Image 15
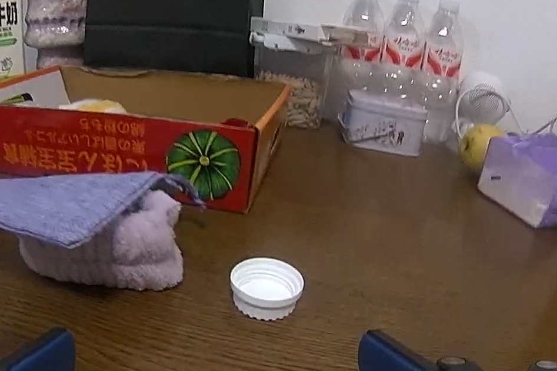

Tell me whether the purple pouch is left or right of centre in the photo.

right

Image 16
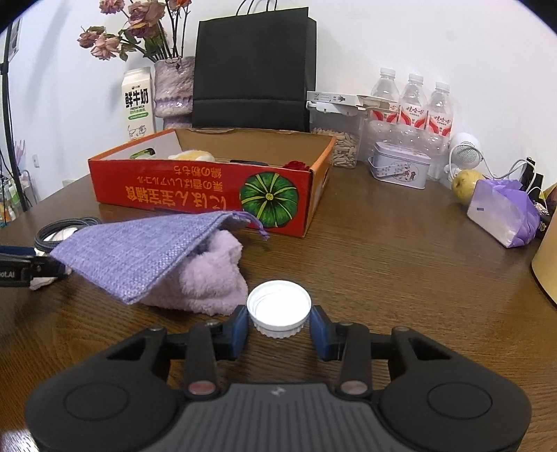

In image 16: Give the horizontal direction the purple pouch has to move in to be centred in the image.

right

